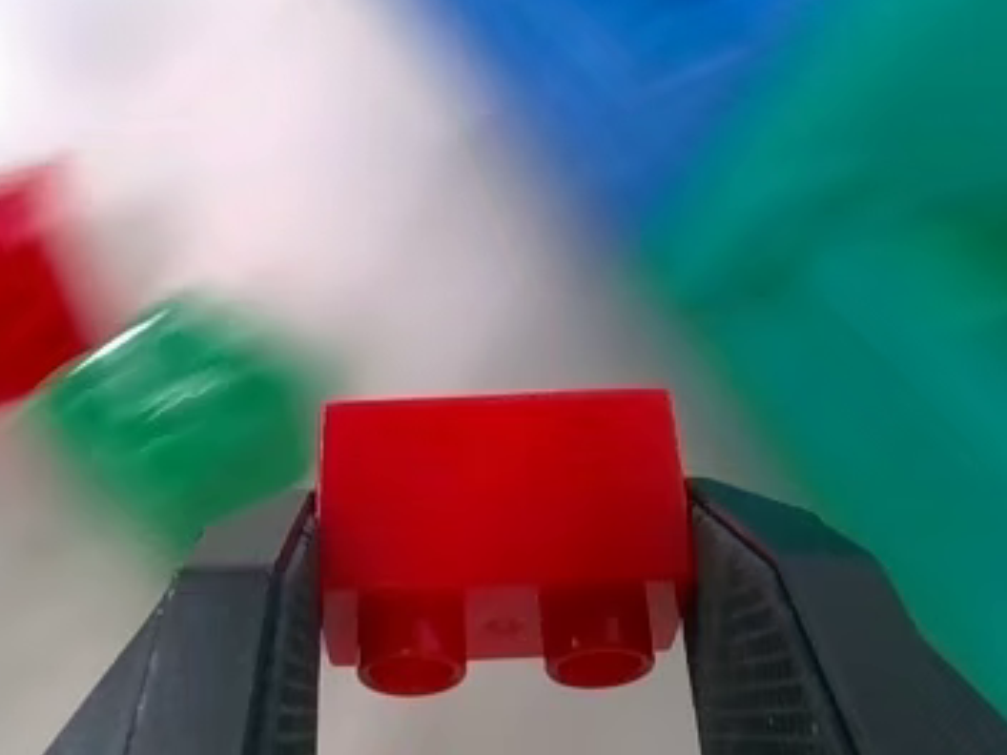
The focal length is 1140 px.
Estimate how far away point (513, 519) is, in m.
0.094
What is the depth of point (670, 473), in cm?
9.4
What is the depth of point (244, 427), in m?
0.167
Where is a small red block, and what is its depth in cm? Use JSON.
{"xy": [499, 527], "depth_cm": 9.4}
